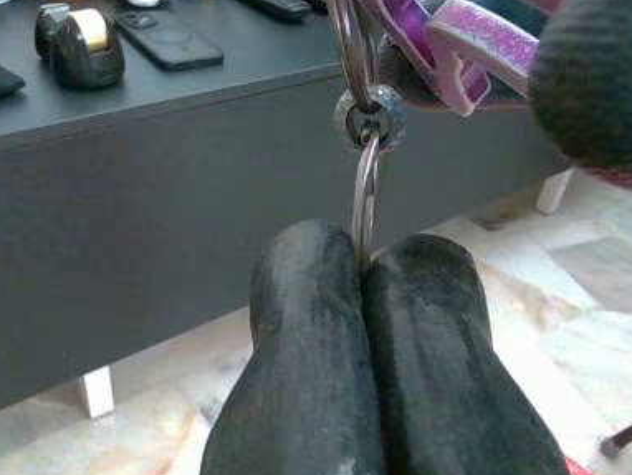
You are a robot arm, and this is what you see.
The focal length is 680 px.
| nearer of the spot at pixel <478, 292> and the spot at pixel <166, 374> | the spot at pixel <478, 292> |
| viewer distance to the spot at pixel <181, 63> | 71.5 centimetres |
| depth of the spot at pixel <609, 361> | 123.0 centimetres |
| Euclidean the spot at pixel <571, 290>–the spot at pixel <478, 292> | 139.3 centimetres |
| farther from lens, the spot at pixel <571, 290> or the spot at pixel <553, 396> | the spot at pixel <571, 290> |
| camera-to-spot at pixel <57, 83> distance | 65.6 centimetres |
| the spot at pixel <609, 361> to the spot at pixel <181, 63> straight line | 94.8 centimetres |
